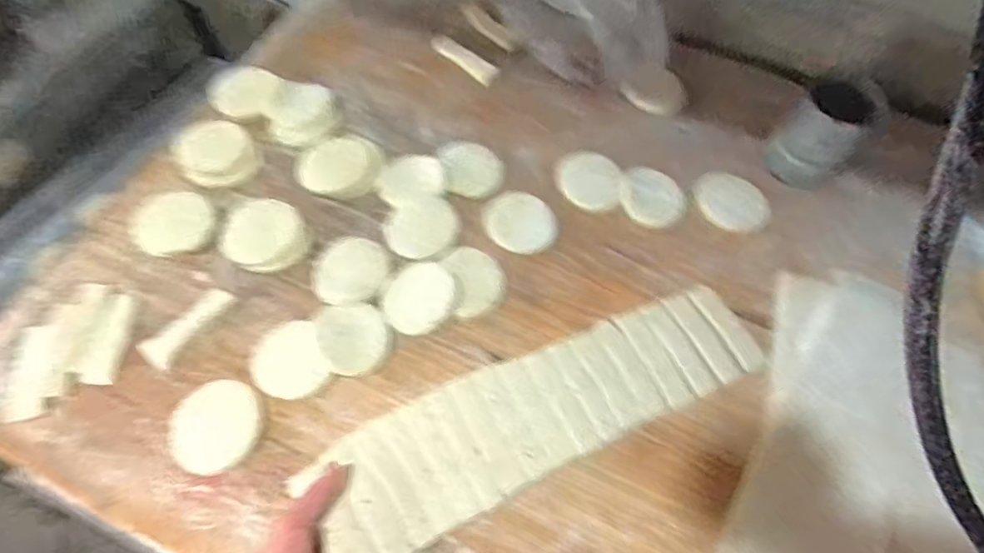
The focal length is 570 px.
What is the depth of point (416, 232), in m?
0.61
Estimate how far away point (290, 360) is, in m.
0.53
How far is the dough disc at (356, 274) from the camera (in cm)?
58.5
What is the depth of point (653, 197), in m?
0.64
